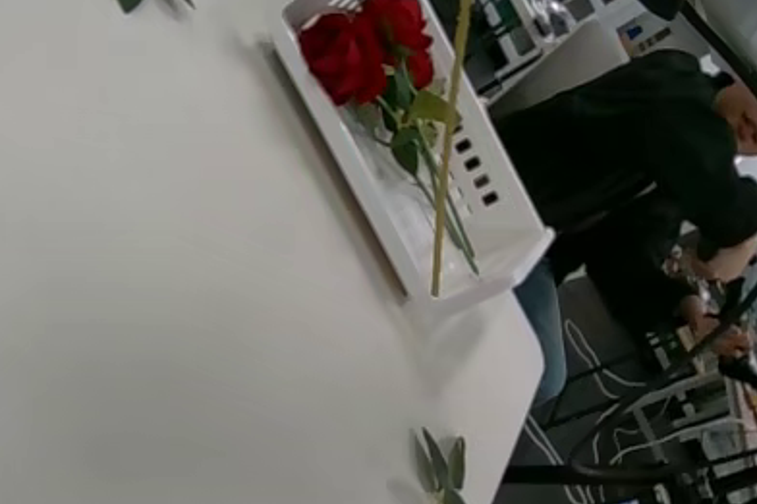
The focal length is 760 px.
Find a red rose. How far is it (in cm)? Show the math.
Location: (346, 56)
Opposite edges: (324, 14), (368, 102)
Size in the image = √((368 − 324)² + (102 − 14)²) = 98 px
Physical size ≈ 9.2 cm
Distance = focal length × physical size / size in the image = 760 × 9.2 / 98 = 71.3 cm
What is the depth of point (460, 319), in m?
0.912
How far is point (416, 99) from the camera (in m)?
0.787
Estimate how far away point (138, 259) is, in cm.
48.6
